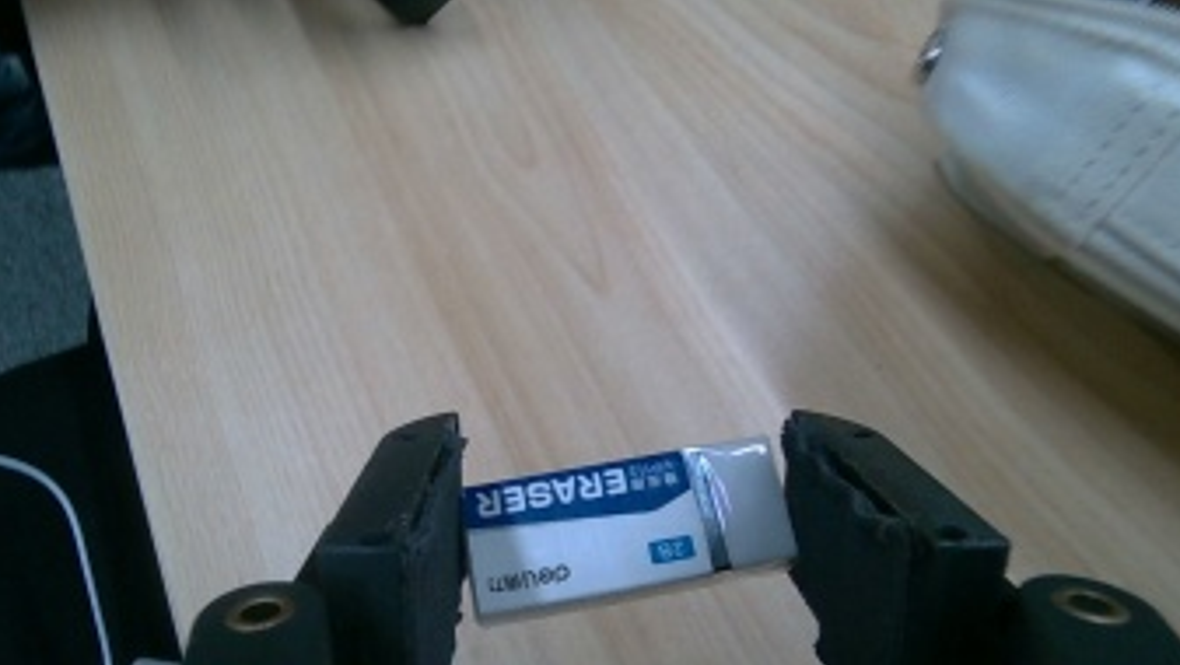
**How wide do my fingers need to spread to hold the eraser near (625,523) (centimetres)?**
I'd say 1.5 centimetres.

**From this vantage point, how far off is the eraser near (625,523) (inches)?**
Depth: 3.4 inches.

